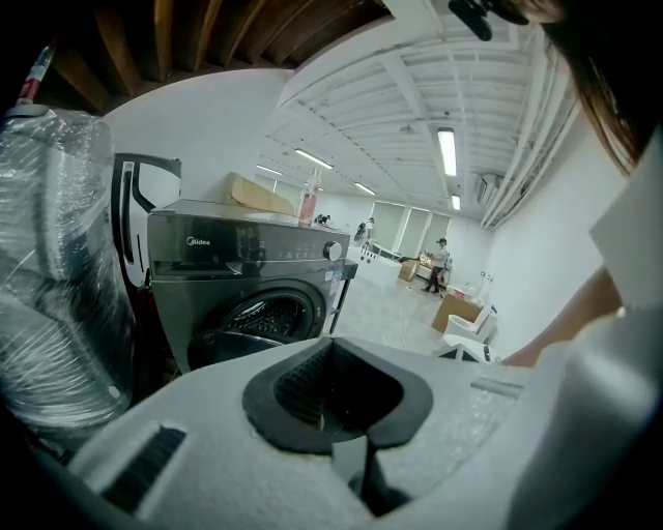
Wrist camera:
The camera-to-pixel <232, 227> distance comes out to 11.5 in.
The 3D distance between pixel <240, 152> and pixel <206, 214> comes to 61.6 in.
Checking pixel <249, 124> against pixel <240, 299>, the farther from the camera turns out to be pixel <249, 124>.
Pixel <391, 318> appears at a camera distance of 88.3 in.
